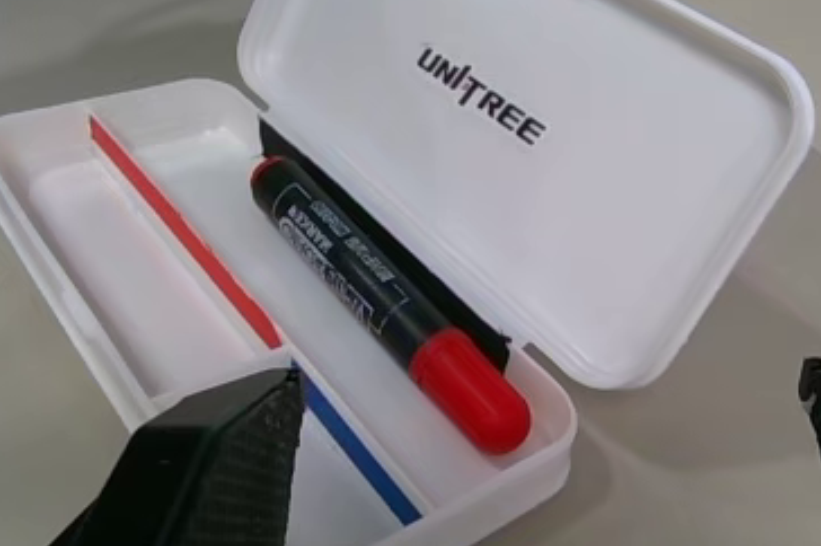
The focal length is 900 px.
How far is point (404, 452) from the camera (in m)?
0.192
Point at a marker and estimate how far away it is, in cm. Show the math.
Position in the image: (380, 296)
Endpoints: (366, 327), (411, 283)
Span in pixels = √((411 - 366)² + (327 - 283)²) = 63 px
Real span ≈ 1.5 cm
Depth = focal length × real span / span in pixels = 900 × 1.5 / 63 = 21.4 cm
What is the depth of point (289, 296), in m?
0.223
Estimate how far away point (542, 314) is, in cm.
20.4
